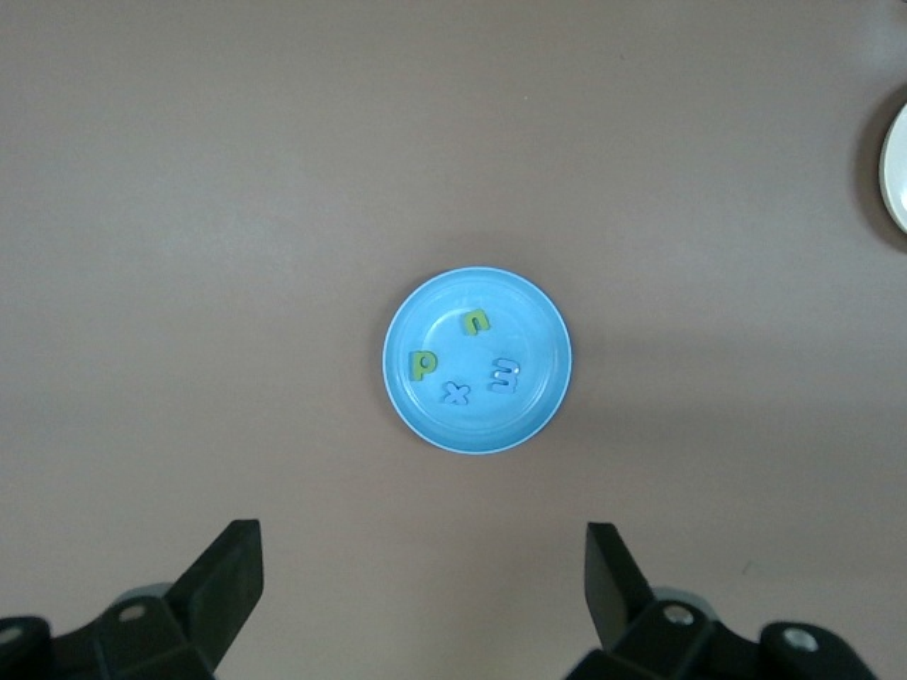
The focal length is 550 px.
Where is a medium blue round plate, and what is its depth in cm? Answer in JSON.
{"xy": [546, 404], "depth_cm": 59.4}
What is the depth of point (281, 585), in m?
0.623
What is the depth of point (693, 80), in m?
0.584
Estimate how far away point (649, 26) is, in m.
0.574
